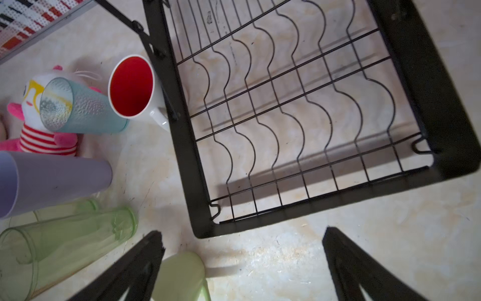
- Which way should you move, and how far in each direction, so you point directly at the translucent green tumbler near (47, 250)?
[a] 23.5 cm to the right, 10.5 cm down
[b] 23.5 cm to the right, 10.5 cm up
[c] 23.5 cm to the left, 10.5 cm up
[d] 23.5 cm to the left, 10.5 cm down
- [d]
- How far should the end effector advance along its axis to be level with the white red-lined mug near (136, 94)?
[a] 32.9 cm
[b] 71.0 cm
[c] 22.4 cm
[d] 48.3 cm
- [c]
- How far must the jaws travel forward to reach the level of the translucent green tumbler near (47, 250)?
[a] 3.2 cm
[b] 6.5 cm
- [b]
- How far should the hand move laterally to line up with the black dish rack near (403, 18)?
[a] 16.9 cm to the right
[b] 16.9 cm to the left
- [a]
- how far ahead along the gripper direction is the black dish rack near (403, 18)
[a] 10.4 cm
[b] 23.1 cm
[c] 15.5 cm
- [c]
- How much should the claw move across and up or down to aim at the white red-lined mug near (136, 94)?
[a] 18.0 cm to the left, 3.7 cm up
[b] 18.0 cm to the right, 3.7 cm up
[c] 18.0 cm to the left, 3.7 cm down
[d] 18.0 cm to the right, 3.7 cm down
- [a]
